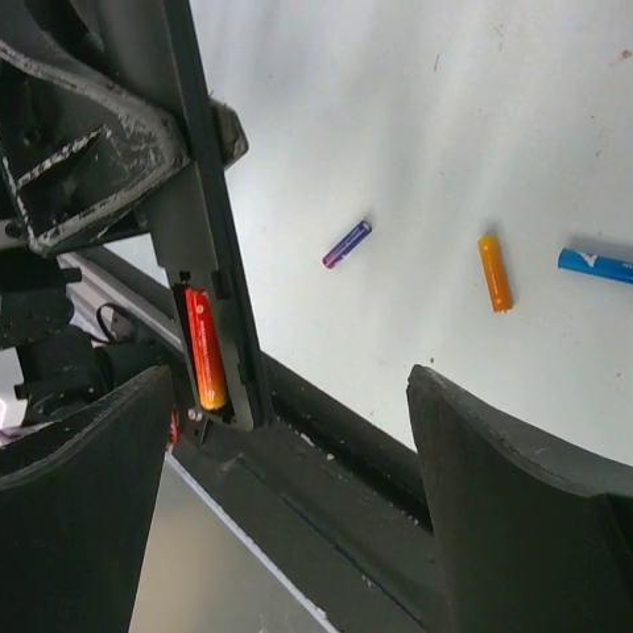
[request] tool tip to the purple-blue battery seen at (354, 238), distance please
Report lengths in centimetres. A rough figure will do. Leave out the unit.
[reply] 22
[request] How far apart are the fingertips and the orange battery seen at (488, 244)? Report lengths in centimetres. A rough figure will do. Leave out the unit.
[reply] 19
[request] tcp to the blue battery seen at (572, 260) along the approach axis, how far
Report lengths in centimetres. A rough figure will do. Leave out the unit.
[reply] 11
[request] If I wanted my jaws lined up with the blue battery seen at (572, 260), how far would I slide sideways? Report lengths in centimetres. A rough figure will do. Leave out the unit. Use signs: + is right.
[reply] 14
